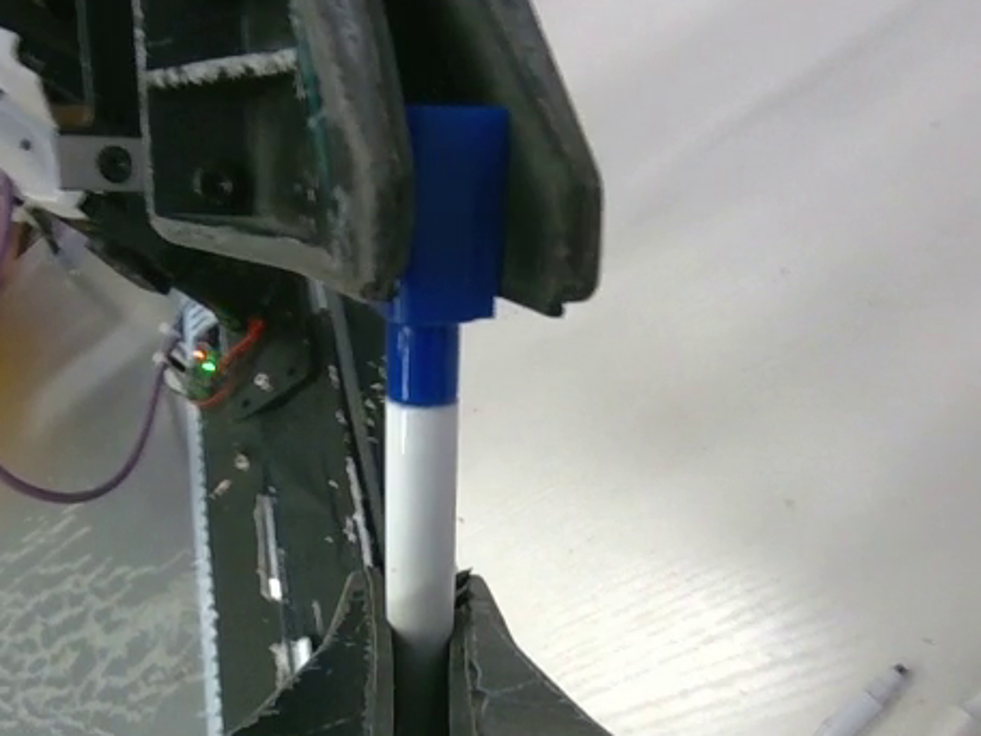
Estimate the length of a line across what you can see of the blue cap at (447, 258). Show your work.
Real size ≈ 3.2 cm
Endpoints: (433, 405), (462, 108)
Apparent size = √((462 - 433)² + (405 - 108)²) = 298 px
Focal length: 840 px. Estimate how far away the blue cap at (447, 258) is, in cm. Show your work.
Depth = focal length · real size / apparent size = 840 · 3.2 / 298 = 9.0 cm
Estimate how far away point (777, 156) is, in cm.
38.1
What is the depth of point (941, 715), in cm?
27.3
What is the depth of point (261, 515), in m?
0.50
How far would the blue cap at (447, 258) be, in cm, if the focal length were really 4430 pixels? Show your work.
Depth = focal length · real size / apparent size = 4430 · 3.2 / 298 = 47.6 cm
